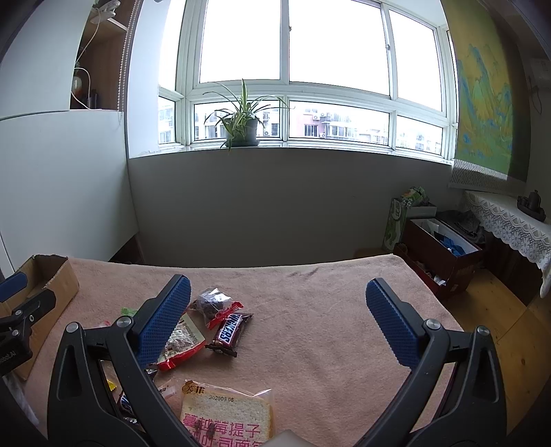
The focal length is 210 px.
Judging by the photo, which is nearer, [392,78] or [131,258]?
[131,258]

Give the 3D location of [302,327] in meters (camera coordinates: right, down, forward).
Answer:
(0.035, 0.147, 0.253)

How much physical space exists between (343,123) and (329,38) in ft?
2.411

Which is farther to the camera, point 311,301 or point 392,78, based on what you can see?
point 392,78

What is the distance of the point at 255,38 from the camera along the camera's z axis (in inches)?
45.13

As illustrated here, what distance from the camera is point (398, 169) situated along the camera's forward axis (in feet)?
2.561

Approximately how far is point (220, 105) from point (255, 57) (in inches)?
17.67

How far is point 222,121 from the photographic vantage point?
28.68 inches

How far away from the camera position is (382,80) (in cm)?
130.8

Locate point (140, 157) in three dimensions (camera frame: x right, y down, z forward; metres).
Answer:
(-0.541, -0.236, 0.696)

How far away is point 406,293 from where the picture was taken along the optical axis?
0.291m

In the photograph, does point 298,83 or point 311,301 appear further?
point 298,83

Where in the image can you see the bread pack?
[227,413]

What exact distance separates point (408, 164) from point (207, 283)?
2.916 feet

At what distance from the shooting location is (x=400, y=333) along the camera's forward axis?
66 millimetres

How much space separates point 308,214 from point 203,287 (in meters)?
0.576

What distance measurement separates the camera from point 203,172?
73.9 cm

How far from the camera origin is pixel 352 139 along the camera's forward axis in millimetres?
1499
